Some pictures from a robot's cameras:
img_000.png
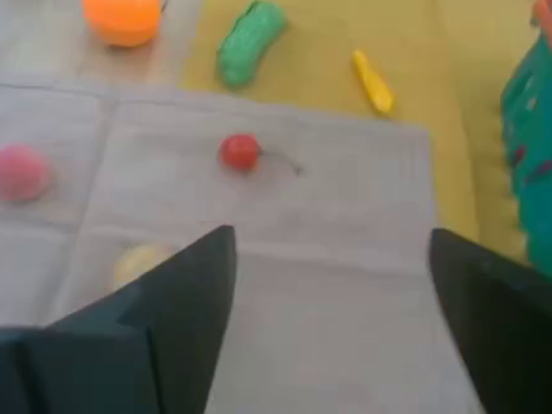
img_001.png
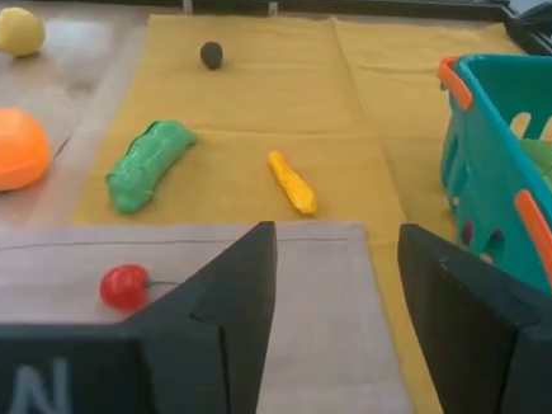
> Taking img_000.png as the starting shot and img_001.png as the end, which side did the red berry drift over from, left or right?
right
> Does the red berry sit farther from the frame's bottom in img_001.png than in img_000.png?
no
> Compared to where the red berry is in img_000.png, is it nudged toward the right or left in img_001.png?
left
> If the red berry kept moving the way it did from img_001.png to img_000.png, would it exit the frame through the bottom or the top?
the top
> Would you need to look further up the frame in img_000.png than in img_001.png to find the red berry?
yes
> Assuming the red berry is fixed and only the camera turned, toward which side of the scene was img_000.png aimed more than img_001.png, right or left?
left
